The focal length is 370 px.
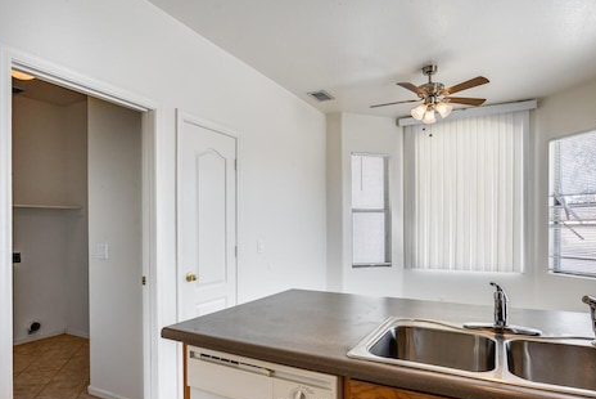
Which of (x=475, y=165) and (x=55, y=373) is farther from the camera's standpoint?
(x=475, y=165)

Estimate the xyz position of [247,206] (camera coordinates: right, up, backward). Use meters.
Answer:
(-0.46, -0.07, -3.27)

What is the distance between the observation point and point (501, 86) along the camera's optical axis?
12.5 feet

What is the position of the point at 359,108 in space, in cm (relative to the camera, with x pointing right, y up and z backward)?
(74, 108, -454)

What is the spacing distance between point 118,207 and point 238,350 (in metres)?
1.91

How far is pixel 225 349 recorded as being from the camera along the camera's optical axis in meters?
1.21

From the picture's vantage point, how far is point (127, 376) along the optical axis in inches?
99.5

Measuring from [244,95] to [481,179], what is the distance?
2.93 metres

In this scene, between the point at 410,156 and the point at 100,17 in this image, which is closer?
the point at 100,17

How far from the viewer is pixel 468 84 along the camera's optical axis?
2859 mm

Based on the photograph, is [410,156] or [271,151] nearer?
[271,151]

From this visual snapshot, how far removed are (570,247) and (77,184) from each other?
220 inches

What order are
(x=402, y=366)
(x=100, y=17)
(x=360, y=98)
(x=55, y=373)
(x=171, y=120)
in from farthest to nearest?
1. (x=360, y=98)
2. (x=55, y=373)
3. (x=171, y=120)
4. (x=100, y=17)
5. (x=402, y=366)

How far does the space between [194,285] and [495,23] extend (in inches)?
111

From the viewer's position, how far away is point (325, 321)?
4.72 ft

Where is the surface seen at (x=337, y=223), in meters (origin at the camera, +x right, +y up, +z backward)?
(0.49, -0.31, -4.59)

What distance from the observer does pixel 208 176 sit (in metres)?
2.83

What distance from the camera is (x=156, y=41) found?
244cm

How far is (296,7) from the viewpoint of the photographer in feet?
8.03

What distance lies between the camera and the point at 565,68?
3.41 m

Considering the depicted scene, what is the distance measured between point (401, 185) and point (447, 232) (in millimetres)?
819

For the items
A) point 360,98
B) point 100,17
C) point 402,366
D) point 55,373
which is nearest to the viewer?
point 402,366

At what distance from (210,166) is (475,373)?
235 centimetres
